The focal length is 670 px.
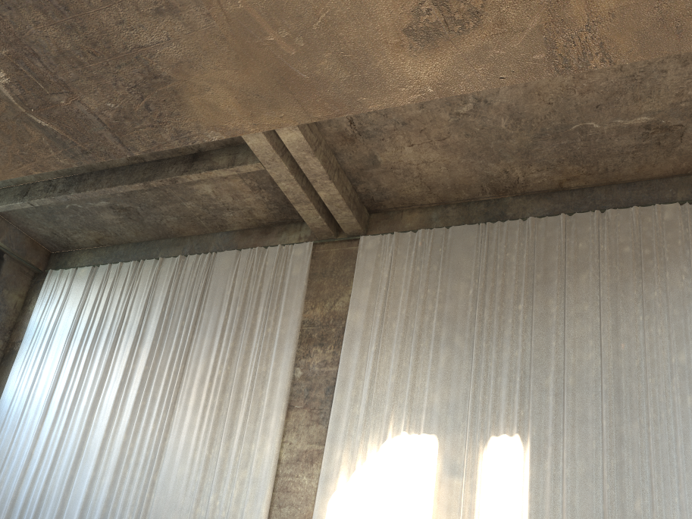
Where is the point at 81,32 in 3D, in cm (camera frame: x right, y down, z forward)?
(-144, -122, 382)

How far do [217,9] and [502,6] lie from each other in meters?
1.41

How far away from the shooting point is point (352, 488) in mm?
10958

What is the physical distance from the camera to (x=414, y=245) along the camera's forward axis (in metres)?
13.3

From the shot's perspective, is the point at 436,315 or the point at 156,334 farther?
the point at 156,334

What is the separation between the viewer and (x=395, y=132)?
12.2 m

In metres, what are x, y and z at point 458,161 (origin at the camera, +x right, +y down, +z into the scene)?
(2.09, -1.80, 12.59)

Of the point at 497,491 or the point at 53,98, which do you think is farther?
the point at 497,491

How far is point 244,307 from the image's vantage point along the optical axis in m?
14.2

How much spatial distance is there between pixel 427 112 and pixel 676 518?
744 centimetres

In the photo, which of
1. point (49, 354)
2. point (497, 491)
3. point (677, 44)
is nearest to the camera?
point (677, 44)

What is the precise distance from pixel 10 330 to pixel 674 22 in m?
17.2

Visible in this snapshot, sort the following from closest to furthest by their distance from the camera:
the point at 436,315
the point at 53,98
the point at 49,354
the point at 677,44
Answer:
the point at 677,44
the point at 53,98
the point at 436,315
the point at 49,354

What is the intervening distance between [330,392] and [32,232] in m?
9.59

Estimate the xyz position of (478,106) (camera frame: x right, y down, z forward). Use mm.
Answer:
(2200, -2510, 11396)

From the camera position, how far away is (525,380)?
10.9 metres

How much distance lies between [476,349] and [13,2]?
9221 millimetres

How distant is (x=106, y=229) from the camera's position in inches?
654

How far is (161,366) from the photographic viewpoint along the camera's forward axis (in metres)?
14.2

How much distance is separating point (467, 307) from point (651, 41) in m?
9.00

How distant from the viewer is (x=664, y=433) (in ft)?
31.6

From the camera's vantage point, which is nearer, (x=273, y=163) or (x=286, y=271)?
(x=273, y=163)

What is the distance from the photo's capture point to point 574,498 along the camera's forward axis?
958 centimetres
